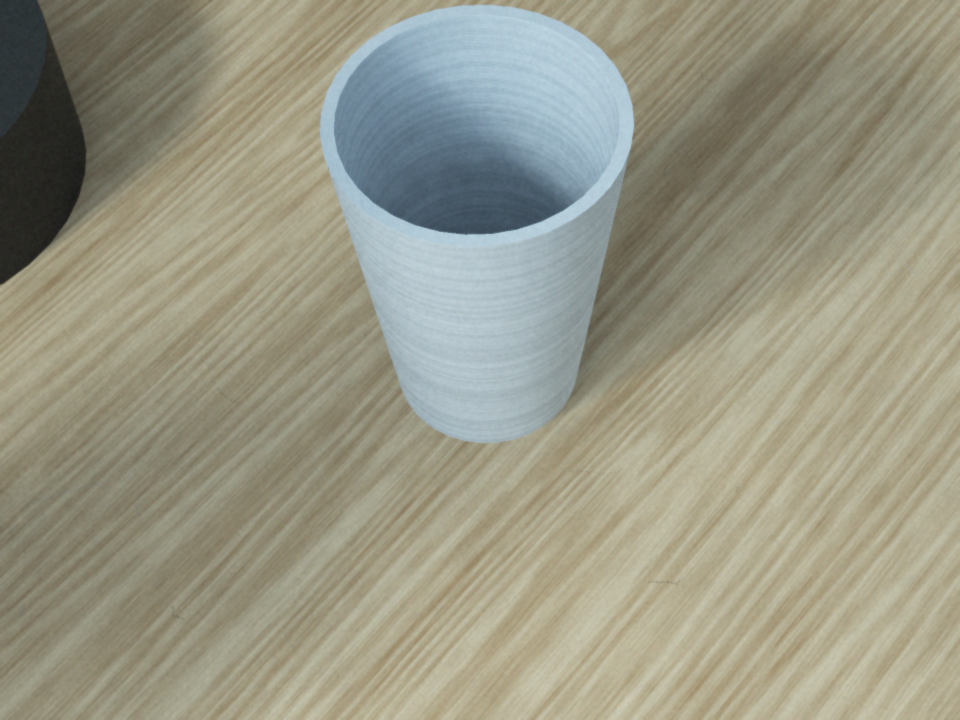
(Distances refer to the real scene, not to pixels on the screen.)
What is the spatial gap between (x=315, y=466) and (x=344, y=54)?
14.2cm

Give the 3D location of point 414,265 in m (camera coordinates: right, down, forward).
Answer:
(-0.014, -0.020, 0.366)

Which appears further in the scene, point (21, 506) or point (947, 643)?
point (21, 506)

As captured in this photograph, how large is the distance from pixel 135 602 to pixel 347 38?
19.1 cm

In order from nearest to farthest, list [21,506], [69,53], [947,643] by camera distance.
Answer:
1. [947,643]
2. [21,506]
3. [69,53]

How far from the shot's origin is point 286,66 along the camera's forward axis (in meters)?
0.515

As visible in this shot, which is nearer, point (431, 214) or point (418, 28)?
point (418, 28)

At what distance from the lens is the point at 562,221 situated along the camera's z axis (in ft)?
1.169

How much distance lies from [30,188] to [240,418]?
8.6cm

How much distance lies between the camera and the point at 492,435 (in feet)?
1.441

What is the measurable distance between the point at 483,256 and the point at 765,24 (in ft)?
0.654

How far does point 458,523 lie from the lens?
43.1 centimetres

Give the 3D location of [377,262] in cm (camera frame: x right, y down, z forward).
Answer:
(-2.3, -2.1, 37.8)

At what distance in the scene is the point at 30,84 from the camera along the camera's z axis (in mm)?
450

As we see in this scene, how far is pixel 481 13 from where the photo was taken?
38.9 centimetres

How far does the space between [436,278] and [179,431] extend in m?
0.111

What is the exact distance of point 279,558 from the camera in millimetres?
427

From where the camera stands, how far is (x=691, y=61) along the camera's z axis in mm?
512

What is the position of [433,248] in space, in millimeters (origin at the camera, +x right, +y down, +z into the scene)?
(-10, -23, 357)

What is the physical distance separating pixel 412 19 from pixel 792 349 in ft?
0.462

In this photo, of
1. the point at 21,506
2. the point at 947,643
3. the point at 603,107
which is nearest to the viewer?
the point at 603,107

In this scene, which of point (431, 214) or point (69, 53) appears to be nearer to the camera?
point (431, 214)

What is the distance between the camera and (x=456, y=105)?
409 mm
